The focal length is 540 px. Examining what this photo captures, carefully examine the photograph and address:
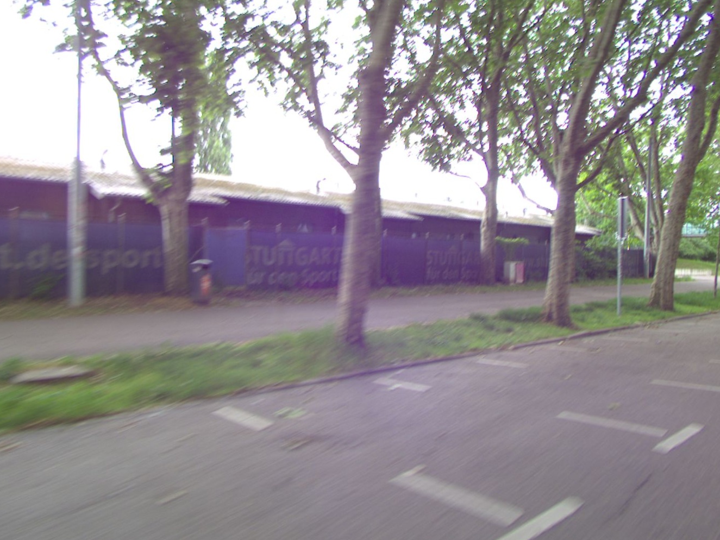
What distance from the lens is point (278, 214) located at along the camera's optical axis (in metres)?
23.6

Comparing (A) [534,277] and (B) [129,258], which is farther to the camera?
(A) [534,277]

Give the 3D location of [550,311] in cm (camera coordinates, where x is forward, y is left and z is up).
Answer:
(1398, -483, -99)

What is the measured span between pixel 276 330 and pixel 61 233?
7.25 m

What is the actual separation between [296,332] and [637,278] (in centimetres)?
2934

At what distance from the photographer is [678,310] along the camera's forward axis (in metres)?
18.2

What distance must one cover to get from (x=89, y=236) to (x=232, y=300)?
4.01 meters

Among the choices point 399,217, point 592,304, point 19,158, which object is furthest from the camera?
point 399,217

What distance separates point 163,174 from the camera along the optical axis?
1345 cm

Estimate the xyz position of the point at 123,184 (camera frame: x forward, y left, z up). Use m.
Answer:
(18.70, 8.38, 2.90)

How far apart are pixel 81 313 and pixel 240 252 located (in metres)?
5.93

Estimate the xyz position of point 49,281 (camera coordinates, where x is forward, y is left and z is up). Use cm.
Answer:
(1307, 773, -27)

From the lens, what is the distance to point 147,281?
14846mm

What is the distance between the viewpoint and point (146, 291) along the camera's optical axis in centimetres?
1485

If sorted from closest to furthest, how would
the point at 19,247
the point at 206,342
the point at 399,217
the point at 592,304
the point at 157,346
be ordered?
the point at 157,346, the point at 206,342, the point at 19,247, the point at 592,304, the point at 399,217

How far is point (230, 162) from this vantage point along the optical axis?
72.7 meters

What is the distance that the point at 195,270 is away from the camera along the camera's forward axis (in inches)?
529

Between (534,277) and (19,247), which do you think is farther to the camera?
(534,277)

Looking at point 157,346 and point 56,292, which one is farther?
point 56,292

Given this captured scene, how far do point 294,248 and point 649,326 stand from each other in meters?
10.7

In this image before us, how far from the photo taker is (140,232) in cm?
1459

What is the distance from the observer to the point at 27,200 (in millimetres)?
16990

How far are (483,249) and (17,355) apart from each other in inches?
769
